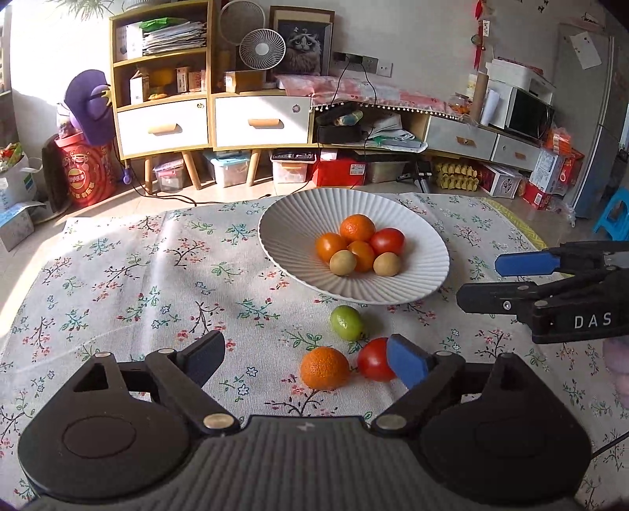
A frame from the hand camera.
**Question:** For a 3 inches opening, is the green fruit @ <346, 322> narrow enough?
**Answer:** Yes.

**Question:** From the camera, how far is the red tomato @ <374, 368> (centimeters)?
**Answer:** 20 centimeters.

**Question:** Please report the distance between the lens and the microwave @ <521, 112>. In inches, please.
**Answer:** 41 inches.

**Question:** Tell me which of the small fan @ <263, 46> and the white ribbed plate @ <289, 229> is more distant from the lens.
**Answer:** The small fan.

